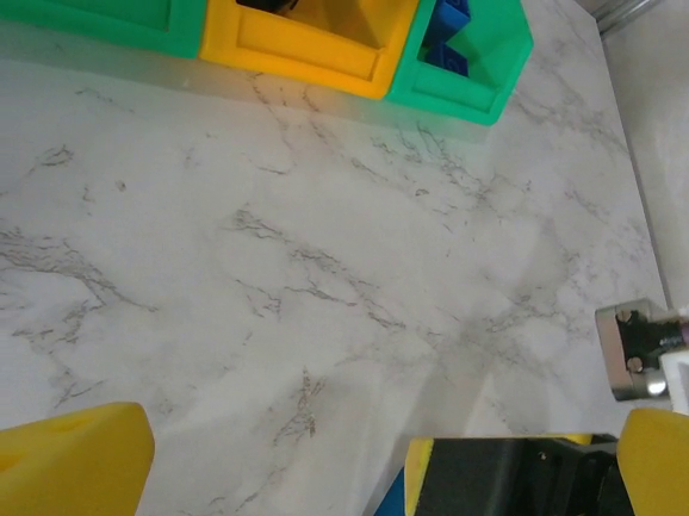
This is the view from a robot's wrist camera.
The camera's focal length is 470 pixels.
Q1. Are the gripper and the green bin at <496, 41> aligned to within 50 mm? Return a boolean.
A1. False

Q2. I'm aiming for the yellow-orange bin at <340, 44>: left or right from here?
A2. Left

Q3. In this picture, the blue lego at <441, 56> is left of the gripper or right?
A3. Right

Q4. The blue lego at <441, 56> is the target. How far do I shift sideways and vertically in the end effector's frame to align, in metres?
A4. 0.041 m right / 0.049 m up

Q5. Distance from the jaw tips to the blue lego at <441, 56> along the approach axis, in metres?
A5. 0.336 m

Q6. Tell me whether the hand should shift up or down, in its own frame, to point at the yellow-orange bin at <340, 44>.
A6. Up

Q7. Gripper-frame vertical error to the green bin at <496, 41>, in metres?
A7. 0.059 m up

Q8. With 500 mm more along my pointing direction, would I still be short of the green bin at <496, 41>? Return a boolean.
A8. False

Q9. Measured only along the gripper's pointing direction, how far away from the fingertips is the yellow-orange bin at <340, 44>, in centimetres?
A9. 22.9 cm

